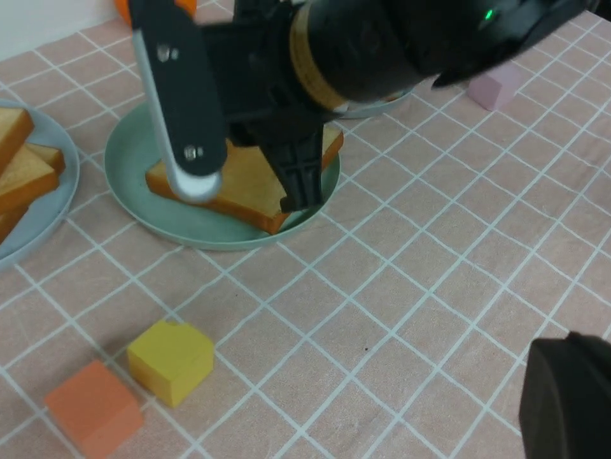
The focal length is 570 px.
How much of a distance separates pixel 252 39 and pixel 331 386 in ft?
0.721

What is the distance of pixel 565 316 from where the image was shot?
0.430m

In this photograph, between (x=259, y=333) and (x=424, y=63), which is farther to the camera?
(x=259, y=333)

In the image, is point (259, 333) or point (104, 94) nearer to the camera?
point (259, 333)

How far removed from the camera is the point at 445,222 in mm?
479

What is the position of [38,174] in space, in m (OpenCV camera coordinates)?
(-0.188, -0.038, 0.422)

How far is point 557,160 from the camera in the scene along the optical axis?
54.7cm

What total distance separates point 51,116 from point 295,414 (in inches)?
13.29

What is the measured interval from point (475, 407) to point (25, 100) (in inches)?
17.70

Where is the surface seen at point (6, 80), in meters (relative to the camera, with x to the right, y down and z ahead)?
(-0.267, -0.134, 0.538)

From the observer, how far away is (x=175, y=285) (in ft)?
1.364

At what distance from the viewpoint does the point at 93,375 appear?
330mm

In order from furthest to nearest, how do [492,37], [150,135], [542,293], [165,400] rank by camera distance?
[150,135] > [542,293] > [165,400] > [492,37]

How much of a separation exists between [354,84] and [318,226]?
204 mm

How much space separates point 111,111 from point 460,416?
38.7 centimetres

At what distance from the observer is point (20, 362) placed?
370 mm

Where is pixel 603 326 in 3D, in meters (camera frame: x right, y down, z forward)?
(0.228, 0.074, 0.428)

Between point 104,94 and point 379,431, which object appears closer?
point 379,431

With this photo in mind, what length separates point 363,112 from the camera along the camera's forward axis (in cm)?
56.2

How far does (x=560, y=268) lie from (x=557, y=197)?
0.084 m

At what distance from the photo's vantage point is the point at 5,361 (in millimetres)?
369

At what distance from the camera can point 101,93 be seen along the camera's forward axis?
54.0 cm

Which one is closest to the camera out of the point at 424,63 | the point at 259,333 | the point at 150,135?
the point at 424,63
